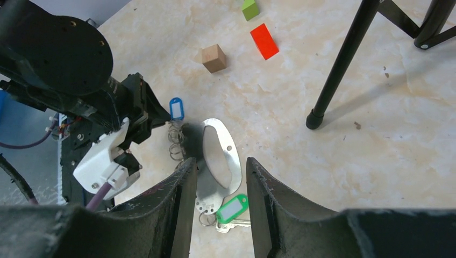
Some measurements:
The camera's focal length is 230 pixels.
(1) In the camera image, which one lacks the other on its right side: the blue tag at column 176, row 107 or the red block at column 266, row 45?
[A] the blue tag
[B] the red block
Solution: B
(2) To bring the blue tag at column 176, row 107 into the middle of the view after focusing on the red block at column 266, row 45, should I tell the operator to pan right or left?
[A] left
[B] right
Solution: A
